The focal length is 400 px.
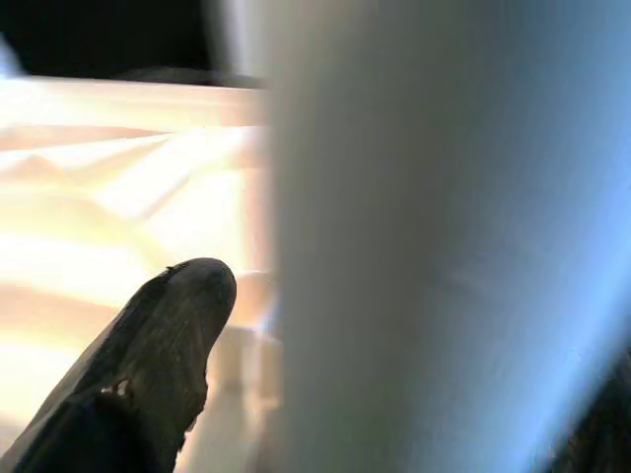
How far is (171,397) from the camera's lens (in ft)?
0.220

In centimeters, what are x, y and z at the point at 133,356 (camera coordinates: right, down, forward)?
(-2.8, 1.9, 6.1)

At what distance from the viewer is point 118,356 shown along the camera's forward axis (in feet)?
0.199

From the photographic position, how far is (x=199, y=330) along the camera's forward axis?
7.4 centimetres

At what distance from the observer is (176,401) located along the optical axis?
69mm

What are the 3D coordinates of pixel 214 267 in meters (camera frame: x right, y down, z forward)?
(-0.025, 0.009, 0.099)

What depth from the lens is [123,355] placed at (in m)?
0.061

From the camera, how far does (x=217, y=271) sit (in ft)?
0.319

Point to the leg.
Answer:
(434, 247)

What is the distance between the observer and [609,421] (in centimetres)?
6.2

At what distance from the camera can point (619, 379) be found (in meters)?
0.065
